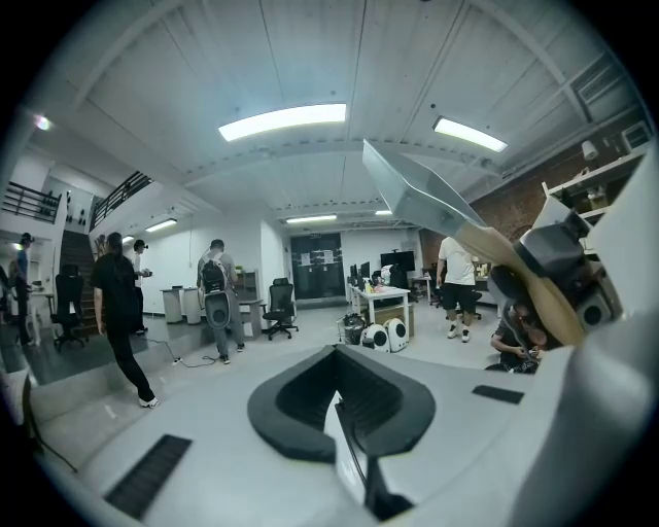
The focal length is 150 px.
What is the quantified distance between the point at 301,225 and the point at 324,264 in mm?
1403

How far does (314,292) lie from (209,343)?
3.143 m

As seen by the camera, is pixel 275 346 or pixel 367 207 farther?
pixel 367 207

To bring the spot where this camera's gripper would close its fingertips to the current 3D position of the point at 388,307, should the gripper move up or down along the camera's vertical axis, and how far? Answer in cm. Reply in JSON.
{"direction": "down", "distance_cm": 54.2}

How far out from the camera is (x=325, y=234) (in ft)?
16.054

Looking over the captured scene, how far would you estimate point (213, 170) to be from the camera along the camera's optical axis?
176.3cm

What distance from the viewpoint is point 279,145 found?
1.755 meters

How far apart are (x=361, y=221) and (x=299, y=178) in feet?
8.367

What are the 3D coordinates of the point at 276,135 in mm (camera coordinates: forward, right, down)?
(1567, -717, -1704)

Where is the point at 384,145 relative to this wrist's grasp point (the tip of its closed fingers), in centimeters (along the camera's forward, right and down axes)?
(169.7, 72.7, -179.5)

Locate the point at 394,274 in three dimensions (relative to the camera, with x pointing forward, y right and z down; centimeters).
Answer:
(291.6, 121.6, 11.9)

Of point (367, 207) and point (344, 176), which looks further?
point (367, 207)

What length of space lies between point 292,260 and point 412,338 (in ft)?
12.756

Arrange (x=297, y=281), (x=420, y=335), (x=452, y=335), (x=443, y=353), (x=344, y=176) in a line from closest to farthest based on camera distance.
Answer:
(x=443, y=353), (x=452, y=335), (x=420, y=335), (x=344, y=176), (x=297, y=281)

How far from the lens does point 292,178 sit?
8.521ft

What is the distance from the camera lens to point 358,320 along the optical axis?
2222 millimetres

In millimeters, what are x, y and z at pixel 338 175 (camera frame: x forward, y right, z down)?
(2641, 105, -1731)

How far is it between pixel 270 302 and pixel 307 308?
1.812m

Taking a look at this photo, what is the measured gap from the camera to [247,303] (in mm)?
2565

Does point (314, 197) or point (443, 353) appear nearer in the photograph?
point (443, 353)

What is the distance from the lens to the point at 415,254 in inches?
197.13

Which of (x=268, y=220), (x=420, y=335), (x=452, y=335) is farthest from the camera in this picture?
(x=268, y=220)

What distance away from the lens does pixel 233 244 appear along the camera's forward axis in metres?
3.004

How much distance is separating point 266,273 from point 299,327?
4.478 feet

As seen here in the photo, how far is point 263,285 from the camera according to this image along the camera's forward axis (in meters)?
3.007

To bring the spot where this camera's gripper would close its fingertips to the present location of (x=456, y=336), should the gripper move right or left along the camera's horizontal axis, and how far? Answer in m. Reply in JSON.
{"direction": "right", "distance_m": 1.873}

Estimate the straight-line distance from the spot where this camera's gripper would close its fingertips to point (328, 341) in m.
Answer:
2.554
